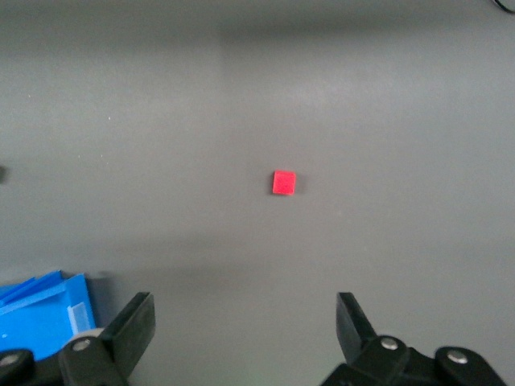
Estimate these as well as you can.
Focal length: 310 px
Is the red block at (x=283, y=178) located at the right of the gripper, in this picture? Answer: Yes.
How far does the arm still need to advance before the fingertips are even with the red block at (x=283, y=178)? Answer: I'd say 40.1 centimeters.
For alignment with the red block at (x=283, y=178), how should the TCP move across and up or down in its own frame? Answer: You'd move 5.8 centimeters to the right and 4.1 centimeters up.
